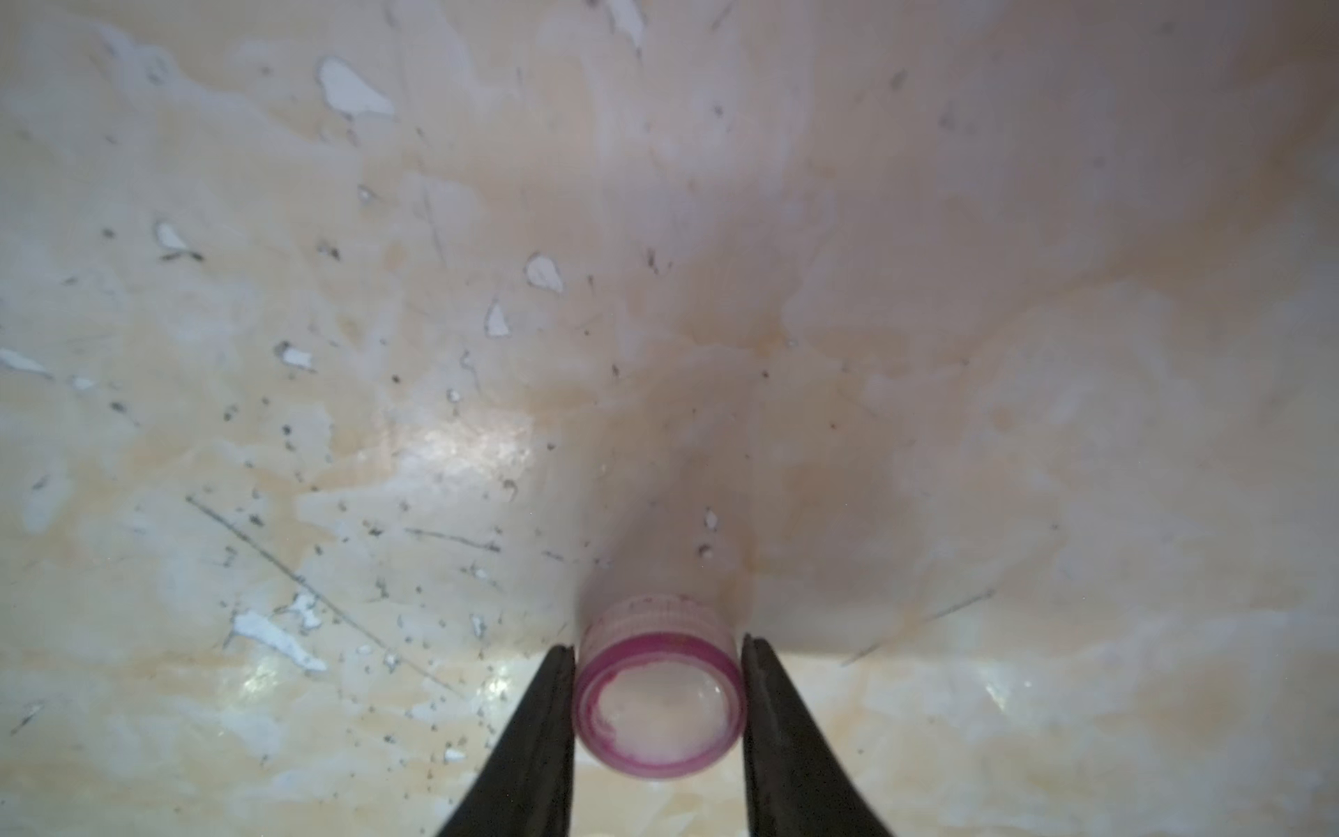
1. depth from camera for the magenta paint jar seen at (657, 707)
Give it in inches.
3.4
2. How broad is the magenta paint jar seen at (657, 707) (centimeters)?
3.0
